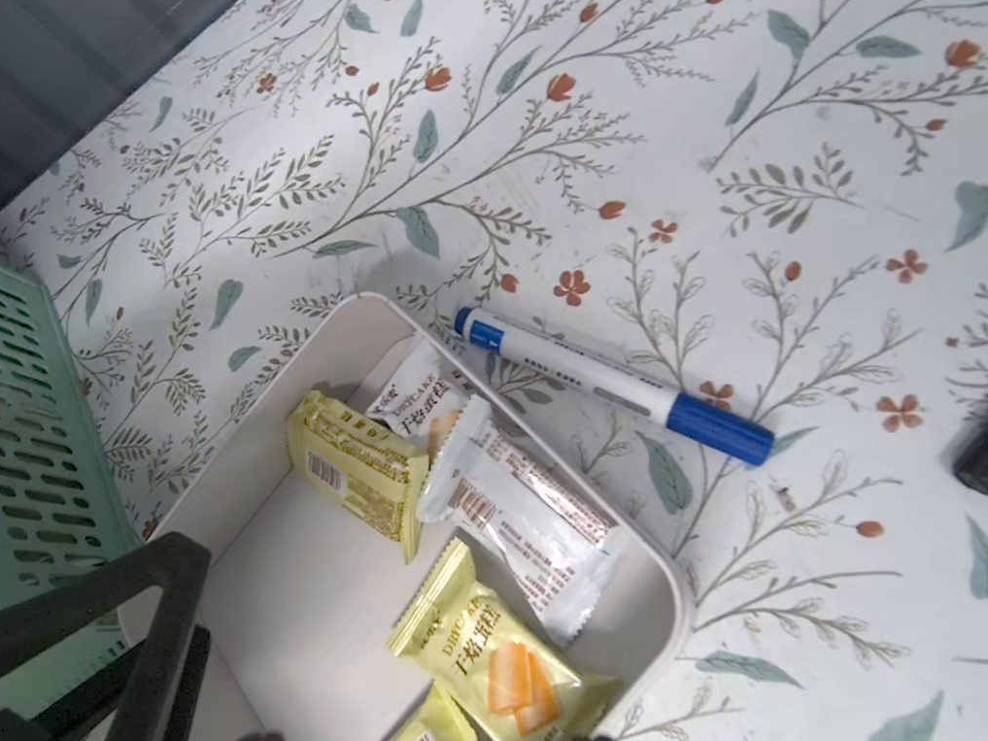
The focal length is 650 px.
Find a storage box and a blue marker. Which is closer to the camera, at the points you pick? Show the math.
Storage box: at (314, 585), depth ≈ 31.7 cm
Blue marker: at (676, 411), depth ≈ 26.1 cm
Compare the depths: 26.1 < 31.7
Closer: blue marker
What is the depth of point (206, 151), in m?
0.441
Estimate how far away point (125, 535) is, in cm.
37.7
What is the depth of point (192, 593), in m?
0.184
